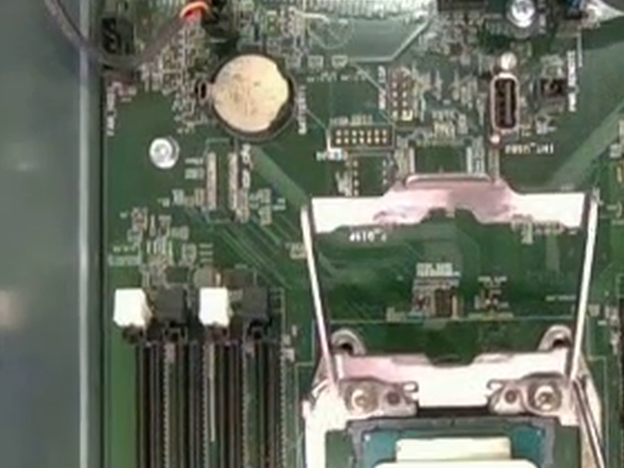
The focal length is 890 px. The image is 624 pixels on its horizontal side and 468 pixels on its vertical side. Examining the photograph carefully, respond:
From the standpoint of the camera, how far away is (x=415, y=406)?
0.224m

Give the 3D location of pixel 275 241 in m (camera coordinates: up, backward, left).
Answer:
(-0.002, -0.235, 0.009)

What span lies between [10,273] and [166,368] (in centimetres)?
5.2

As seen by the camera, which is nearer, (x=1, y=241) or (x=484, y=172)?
(x=1, y=241)

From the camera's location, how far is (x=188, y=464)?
0.234m

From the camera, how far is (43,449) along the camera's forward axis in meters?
0.212

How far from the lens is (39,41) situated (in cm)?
21.3

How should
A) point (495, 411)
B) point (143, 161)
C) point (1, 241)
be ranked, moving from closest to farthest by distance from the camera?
point (1, 241) < point (495, 411) < point (143, 161)

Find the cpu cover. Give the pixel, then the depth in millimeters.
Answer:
(451, 199), 228 millimeters

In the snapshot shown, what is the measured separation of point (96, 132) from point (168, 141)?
0.019 meters

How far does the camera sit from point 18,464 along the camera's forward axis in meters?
0.201

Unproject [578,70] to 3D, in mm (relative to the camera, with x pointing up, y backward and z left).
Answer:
(43, -225, -70)

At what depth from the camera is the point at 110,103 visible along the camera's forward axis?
0.796 ft

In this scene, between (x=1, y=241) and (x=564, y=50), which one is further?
(x=564, y=50)

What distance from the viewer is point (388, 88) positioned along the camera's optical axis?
0.232 meters

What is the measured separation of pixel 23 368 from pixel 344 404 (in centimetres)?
7.5

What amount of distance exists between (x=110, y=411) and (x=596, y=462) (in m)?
0.125

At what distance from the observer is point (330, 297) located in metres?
0.231
